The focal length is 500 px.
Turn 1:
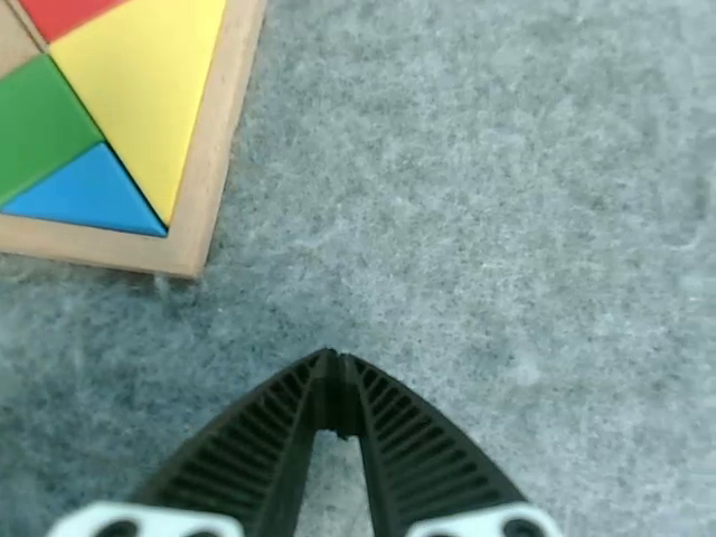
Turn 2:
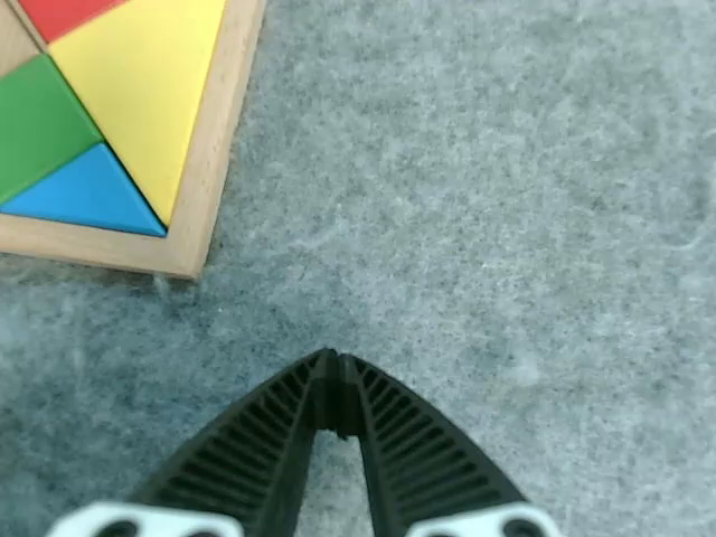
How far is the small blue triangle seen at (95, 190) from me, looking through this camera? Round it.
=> About 14 cm from the camera.
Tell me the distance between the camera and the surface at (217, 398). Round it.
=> It's roughly 14 cm from the lens.
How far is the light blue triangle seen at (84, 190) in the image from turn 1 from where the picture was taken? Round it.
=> 14 cm, roughly.
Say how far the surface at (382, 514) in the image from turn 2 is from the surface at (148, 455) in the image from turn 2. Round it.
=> Roughly 8 cm.
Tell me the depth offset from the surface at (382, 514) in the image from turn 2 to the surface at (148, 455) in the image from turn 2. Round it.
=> It's 5 cm farther away.
